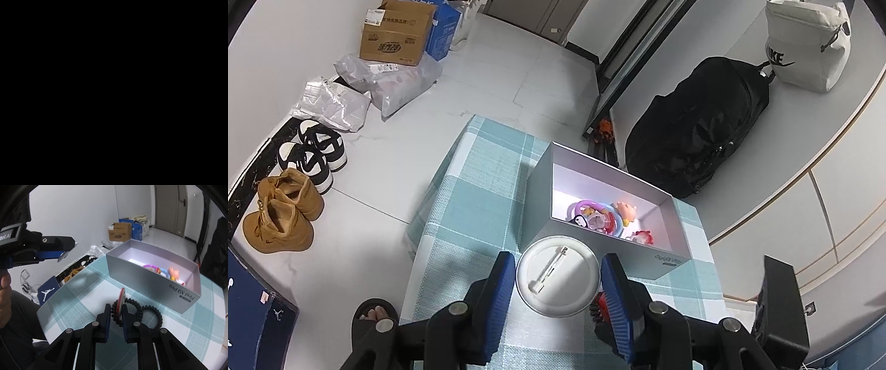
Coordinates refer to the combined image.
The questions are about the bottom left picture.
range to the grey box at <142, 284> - 150mm
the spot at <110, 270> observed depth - 184mm
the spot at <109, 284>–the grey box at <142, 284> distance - 74mm
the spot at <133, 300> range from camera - 148mm
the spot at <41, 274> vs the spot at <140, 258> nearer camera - the spot at <140, 258>
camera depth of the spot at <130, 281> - 167mm
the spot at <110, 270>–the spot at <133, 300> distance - 80mm
